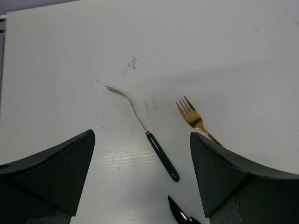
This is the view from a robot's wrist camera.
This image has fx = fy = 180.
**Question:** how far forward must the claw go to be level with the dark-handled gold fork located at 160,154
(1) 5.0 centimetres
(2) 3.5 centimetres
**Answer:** 1

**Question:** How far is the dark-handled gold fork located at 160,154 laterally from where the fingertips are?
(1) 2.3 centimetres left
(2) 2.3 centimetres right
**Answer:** 2

